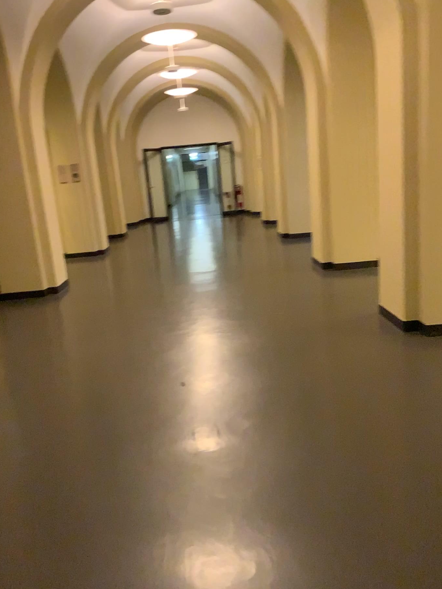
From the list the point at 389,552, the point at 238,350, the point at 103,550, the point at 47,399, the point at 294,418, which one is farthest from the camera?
the point at 238,350

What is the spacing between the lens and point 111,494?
7.70 ft

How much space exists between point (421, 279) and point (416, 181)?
74 centimetres

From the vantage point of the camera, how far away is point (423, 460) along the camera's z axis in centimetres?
243

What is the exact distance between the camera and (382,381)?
3.28 m

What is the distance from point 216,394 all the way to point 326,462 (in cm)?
100

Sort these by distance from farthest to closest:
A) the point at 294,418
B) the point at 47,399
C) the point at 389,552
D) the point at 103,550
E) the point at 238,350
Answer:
the point at 238,350
the point at 47,399
the point at 294,418
the point at 103,550
the point at 389,552

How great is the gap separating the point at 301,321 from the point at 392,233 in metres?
1.07

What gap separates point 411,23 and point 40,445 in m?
3.70

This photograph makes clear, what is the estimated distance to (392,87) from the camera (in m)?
3.85

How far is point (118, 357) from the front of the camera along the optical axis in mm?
4106

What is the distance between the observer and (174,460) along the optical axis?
102 inches

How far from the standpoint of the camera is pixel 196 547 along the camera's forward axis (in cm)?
198

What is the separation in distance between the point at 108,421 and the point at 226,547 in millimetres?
1284

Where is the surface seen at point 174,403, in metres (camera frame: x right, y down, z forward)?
(-0.28, 0.67, 3.21)

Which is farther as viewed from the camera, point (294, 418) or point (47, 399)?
point (47, 399)

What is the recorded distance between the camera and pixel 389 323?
4.32 m

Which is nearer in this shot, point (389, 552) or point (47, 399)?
point (389, 552)

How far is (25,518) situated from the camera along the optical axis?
7.31 feet

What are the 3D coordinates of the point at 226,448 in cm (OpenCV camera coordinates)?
(3, 78, 266)

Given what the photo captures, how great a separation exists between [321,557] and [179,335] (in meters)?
2.77

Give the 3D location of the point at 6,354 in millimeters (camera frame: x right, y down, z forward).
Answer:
(-1797, 508, 4341)
